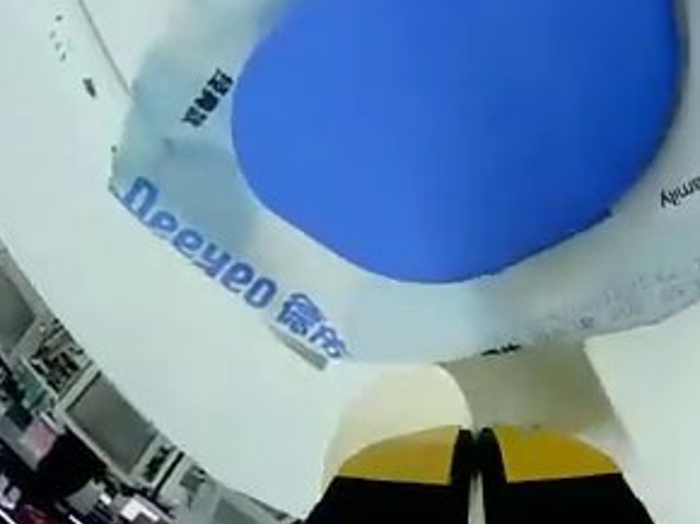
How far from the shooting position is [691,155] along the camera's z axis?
0.248 ft

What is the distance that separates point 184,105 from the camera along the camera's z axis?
0.128 m

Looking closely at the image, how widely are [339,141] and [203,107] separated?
0.044 meters

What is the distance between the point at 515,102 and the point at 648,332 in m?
0.087

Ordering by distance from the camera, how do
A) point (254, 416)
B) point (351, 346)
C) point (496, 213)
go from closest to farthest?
point (496, 213), point (351, 346), point (254, 416)

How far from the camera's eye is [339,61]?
0.098m

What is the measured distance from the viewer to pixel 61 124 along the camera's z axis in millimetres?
247

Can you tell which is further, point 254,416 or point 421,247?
point 254,416

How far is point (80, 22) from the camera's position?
179mm

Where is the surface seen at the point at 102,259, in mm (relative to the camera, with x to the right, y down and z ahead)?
(-182, 4, 341)

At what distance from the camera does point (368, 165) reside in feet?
0.352

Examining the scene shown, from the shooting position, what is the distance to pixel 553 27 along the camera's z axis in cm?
7.4

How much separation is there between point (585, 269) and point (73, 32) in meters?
0.220

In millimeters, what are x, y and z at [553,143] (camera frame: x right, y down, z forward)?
(37, -21, 86)

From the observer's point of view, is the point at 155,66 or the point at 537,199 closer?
the point at 537,199

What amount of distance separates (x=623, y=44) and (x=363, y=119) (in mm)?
53

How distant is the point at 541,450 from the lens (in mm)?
89

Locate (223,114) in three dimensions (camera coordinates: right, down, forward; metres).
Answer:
(-0.034, -0.036, 0.127)

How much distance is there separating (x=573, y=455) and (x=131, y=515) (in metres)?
3.271

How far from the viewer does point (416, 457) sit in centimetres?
9.8

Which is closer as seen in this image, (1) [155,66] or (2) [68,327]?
(1) [155,66]

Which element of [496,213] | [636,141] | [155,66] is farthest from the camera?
[155,66]
